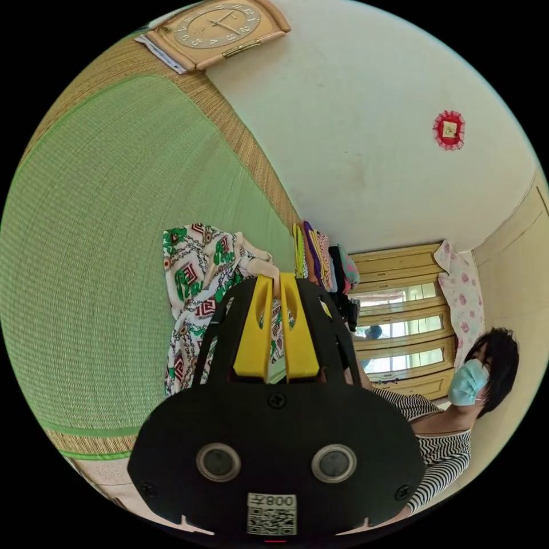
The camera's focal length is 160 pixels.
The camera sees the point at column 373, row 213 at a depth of 1.3 m.
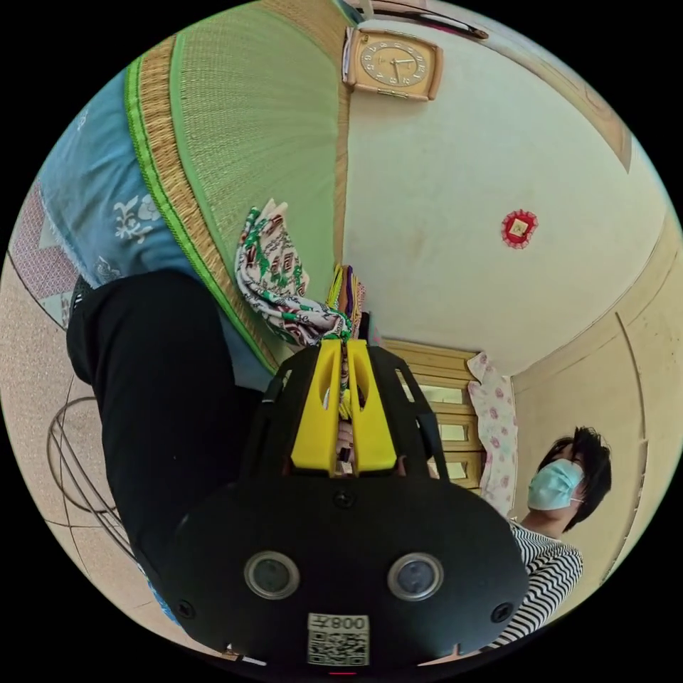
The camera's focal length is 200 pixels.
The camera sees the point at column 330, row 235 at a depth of 1.0 m.
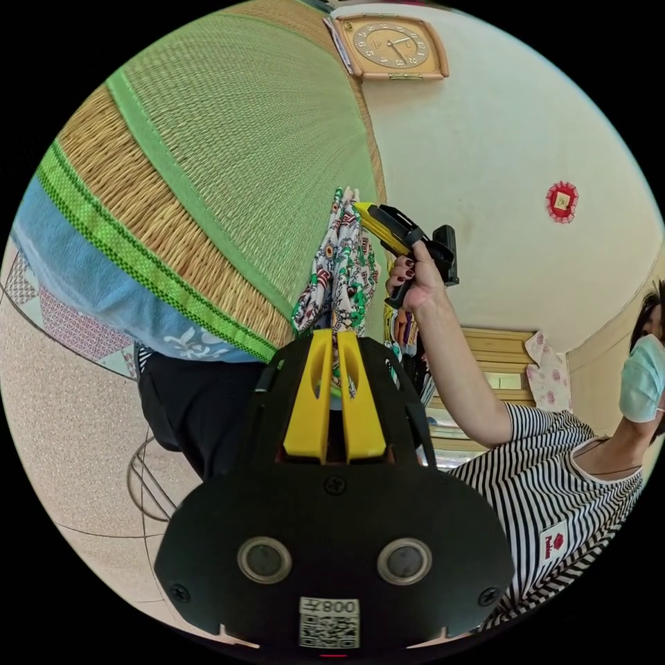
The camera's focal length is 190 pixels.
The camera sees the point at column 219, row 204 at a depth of 0.1 m.
